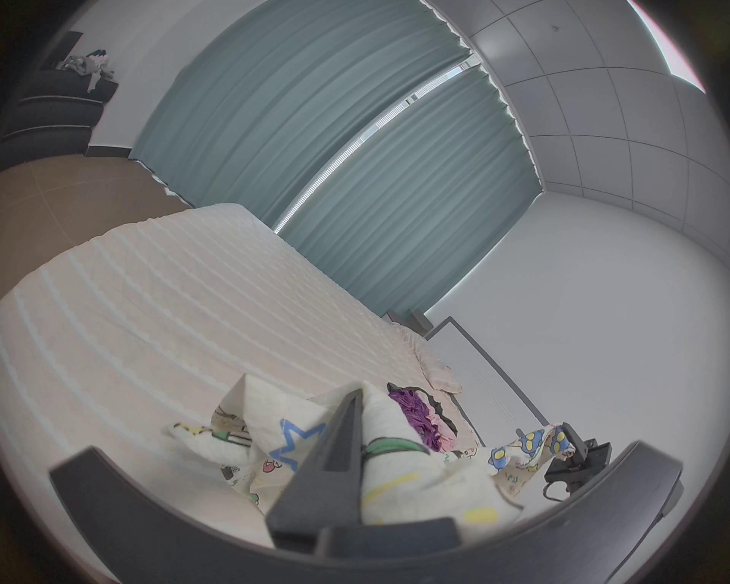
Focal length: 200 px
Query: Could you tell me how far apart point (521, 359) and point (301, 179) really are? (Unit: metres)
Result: about 2.152 metres
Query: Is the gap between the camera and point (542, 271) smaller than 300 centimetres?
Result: yes
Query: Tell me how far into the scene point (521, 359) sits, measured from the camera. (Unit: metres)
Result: about 1.181 metres
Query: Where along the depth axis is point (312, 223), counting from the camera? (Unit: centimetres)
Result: about 152.0 centimetres
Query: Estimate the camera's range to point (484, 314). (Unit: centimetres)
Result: about 163.7 centimetres
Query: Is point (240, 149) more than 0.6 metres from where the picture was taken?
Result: yes
